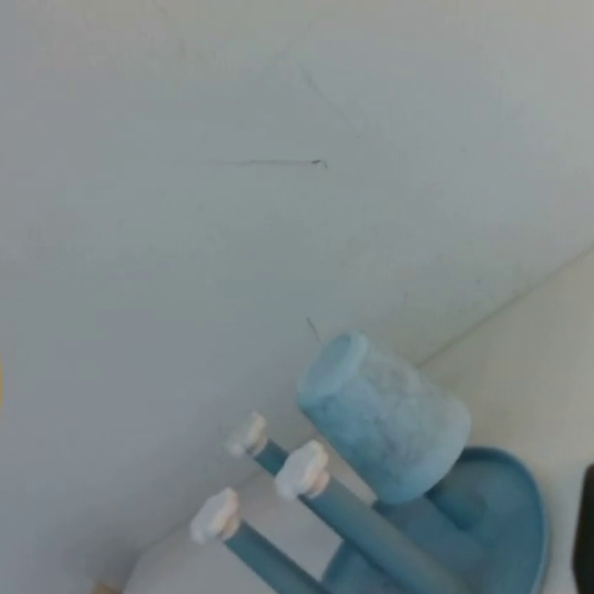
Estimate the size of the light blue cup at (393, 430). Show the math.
Real size ≈ 9.9 cm
Edges: (309, 368), (448, 472)
Size in pixels = √((448 - 309)² + (472 - 368)²) = 174 px
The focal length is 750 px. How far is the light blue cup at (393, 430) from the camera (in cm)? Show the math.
Distance = focal length × real size / size in pixels = 750 × 9.9 / 174 = 42.7 cm
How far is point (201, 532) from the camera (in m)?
0.400
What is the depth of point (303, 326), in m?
0.682
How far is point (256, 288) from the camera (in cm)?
66.3
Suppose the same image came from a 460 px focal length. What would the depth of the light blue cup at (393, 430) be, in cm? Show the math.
Distance = focal length × real size / size in pixels = 460 × 9.9 / 174 = 26.2 cm
